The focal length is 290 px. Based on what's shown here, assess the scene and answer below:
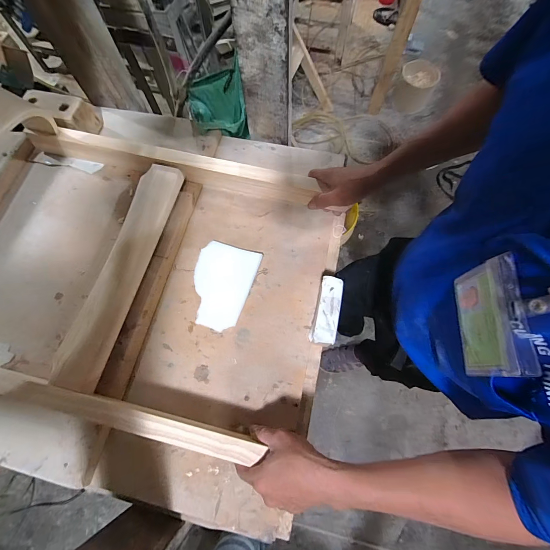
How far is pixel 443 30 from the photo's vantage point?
2.107 meters

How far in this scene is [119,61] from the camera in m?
0.642

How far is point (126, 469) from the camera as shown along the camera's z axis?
465 mm

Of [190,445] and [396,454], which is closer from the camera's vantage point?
[190,445]

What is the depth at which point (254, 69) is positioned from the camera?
562mm

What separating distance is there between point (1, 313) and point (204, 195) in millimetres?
455

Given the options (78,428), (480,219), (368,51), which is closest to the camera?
(480,219)

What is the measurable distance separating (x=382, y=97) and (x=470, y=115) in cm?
177.2

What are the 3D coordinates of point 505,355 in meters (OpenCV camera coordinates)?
(0.193, 0.068, 0.245)

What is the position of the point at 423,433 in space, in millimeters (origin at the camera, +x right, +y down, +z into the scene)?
(637, 686, 1243)

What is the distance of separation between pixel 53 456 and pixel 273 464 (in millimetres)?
365

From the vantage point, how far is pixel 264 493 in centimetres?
36.9

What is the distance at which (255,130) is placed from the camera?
2.314 ft

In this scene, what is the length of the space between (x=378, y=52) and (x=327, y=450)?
2488mm

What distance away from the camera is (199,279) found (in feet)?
1.880

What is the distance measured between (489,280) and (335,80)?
220.7 cm

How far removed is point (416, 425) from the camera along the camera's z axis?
1259 millimetres

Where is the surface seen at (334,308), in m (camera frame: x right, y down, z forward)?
(0.105, 0.060, 0.511)

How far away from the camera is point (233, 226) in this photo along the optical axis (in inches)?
24.79

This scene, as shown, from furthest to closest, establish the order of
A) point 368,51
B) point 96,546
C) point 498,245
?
point 368,51 → point 96,546 → point 498,245

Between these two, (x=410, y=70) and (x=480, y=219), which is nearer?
(x=480, y=219)

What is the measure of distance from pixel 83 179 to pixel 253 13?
48.3cm

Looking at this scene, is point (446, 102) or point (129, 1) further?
point (446, 102)
